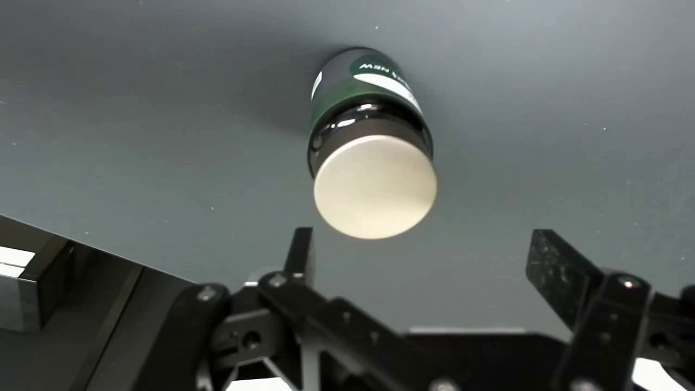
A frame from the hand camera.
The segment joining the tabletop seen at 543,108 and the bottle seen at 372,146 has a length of eighteen centimetres.
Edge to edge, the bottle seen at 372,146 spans six centimetres.
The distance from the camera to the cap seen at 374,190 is eighteen centimetres.
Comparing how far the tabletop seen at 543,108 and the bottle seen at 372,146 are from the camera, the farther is the tabletop.
